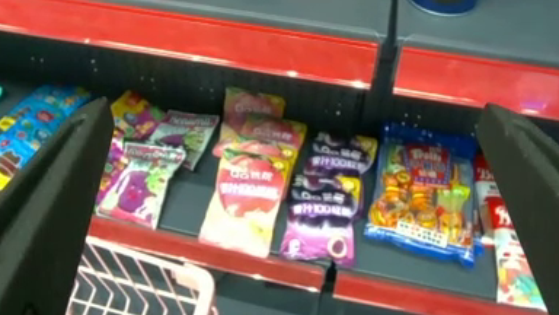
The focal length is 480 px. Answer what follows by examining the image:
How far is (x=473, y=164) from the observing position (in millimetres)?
811

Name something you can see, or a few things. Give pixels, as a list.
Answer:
- pink wire cart (140, 305)

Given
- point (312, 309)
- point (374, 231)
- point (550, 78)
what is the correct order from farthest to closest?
1. point (312, 309)
2. point (374, 231)
3. point (550, 78)

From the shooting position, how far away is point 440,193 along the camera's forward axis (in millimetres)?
766

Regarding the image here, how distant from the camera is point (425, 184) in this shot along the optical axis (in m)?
0.773

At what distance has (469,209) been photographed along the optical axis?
752 millimetres

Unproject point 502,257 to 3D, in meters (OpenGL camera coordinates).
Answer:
(0.329, -0.146, -0.720)

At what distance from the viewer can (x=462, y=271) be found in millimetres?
714

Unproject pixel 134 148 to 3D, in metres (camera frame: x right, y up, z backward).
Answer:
(-0.243, 0.016, -0.802)

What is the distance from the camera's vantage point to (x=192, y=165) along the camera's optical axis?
0.802 meters

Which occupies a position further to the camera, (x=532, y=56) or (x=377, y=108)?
(x=377, y=108)

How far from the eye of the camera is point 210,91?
0.899 m

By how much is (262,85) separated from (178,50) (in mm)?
446

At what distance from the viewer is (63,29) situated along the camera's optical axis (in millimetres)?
446

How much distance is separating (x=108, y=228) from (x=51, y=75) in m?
0.401

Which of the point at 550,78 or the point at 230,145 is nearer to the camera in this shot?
the point at 550,78

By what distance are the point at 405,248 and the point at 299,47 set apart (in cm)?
42.6

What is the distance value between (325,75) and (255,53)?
2.52 inches
